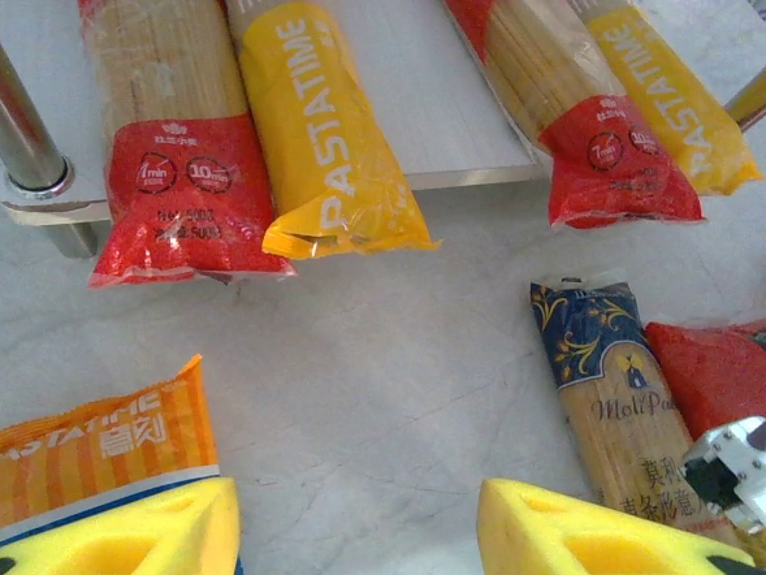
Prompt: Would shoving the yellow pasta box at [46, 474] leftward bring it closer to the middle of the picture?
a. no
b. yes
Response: a.

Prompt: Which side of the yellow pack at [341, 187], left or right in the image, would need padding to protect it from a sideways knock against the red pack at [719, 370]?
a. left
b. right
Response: b.

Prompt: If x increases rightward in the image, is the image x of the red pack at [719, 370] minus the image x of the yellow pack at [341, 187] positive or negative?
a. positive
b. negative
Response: a.

